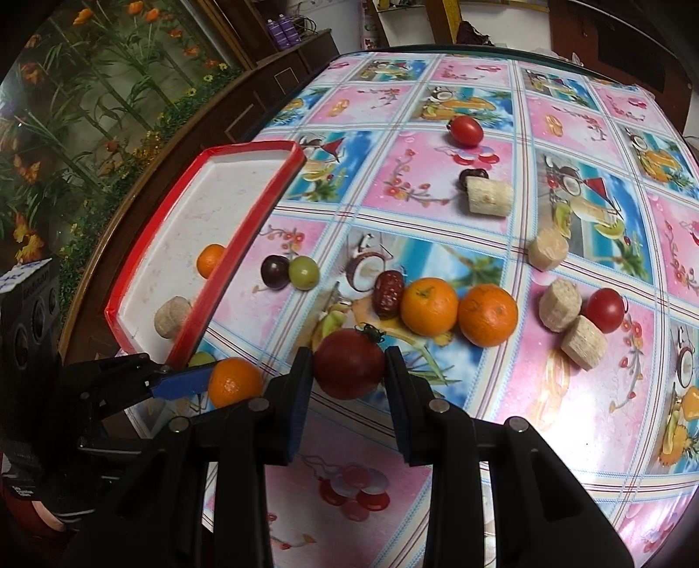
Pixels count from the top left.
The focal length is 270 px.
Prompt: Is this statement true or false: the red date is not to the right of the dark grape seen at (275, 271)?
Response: false

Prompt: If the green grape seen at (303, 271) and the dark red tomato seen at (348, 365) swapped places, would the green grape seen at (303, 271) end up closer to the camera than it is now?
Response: yes

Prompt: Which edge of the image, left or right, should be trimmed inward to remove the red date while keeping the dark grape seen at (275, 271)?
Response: right

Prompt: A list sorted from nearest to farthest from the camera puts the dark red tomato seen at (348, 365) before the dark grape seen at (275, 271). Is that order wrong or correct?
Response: correct

